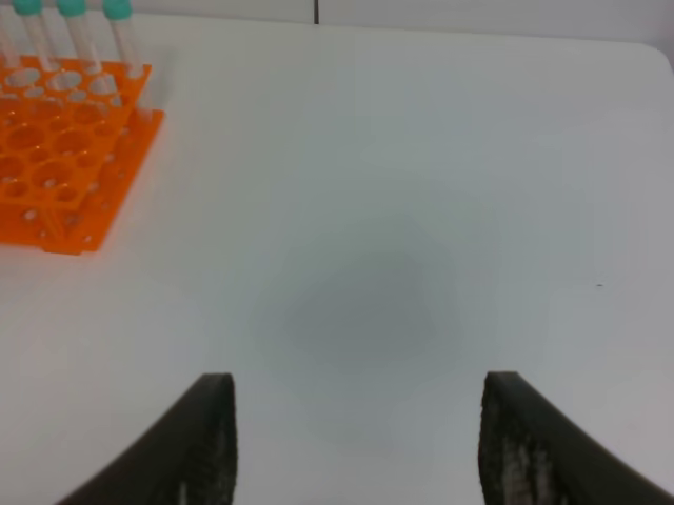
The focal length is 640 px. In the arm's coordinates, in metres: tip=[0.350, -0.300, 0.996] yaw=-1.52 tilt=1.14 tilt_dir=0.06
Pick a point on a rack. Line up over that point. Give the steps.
Rack: pixel (63, 158)
Going straight down, the gripper lands: below the picture
Gap right in the picture ≈ -0.185 m
Gap up in the picture ≈ 0.294 m
Picture right, in the arm's axes = (cos(yaw), sin(yaw)) = (cos(-1.52), sin(-1.52)) = (0.051, -0.999)
Picture up, in the arm's axes = (-sin(yaw), cos(yaw)) = (0.999, 0.051)
Move = gap right * picture right + gap up * picture up = -0.185 * (0.051, -0.999) + 0.294 * (0.999, 0.051) = (0.284, 0.200) m
New position = tip + move = (0.350, -0.300) + (0.284, 0.200) = (0.634, -0.100) m
Distance to move = sqrt(0.284^2 + 0.200^2) = 0.347 m
Already lined up (within 0.02 m)? 0.347 >= 0.02, so no
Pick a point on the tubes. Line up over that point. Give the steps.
Tubes: pixel (119, 36)
Going straight down, the gripper lands: below the picture
Gap right in the picture ≈ -0.157 m
Gap up in the picture ≈ 0.385 m
Picture right, in the arm's axes = (cos(yaw), sin(yaw)) = (cos(-1.52), sin(-1.52)) = (0.051, -0.999)
Picture up, in the arm's axes = (-sin(yaw), cos(yaw)) = (0.999, 0.051)
Move = gap right * picture right + gap up * picture up = -0.157 * (0.051, -0.999) + 0.385 * (0.999, 0.051) = (0.377, 0.176) m
New position = tip + move = (0.350, -0.300) + (0.377, 0.176) = (0.727, -0.124) m
Distance to move = sqrt(0.377^2 + 0.176^2) = 0.416 m
Already lined up (within 0.02 m)? 0.416 >= 0.02, so no
